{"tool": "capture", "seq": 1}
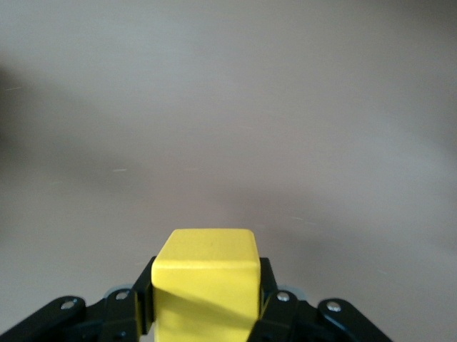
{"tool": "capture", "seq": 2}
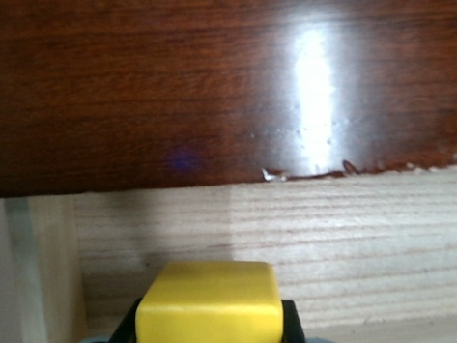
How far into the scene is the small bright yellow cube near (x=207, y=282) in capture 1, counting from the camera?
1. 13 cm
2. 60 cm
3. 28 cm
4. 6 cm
1. 13 cm
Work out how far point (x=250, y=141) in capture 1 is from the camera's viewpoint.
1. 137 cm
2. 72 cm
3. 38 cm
3. 38 cm
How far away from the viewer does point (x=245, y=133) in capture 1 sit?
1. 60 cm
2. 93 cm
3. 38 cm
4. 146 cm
3. 38 cm
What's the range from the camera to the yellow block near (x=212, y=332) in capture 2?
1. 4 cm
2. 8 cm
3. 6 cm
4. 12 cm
4. 12 cm
